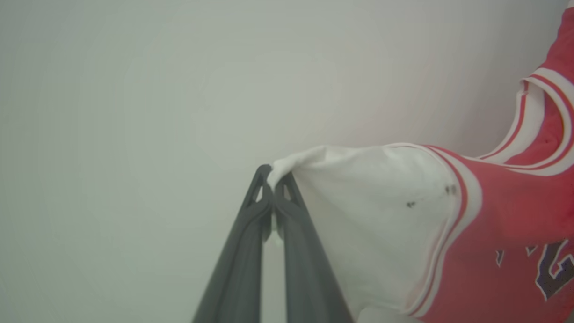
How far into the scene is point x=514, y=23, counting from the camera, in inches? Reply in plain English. In this image, the depth of point x=514, y=23 is roughly 12.0in.
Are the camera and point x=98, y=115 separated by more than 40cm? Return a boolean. false
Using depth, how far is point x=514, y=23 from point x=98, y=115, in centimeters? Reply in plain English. The distance of point x=514, y=23 from point x=98, y=115 is about 56.6cm.
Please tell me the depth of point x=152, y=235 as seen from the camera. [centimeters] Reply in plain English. The camera sees point x=152, y=235 at a depth of 29.7cm.
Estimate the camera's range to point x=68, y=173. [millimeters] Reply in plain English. Point x=68, y=173 appears at a camera distance of 266mm.
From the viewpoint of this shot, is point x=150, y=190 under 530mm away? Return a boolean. true
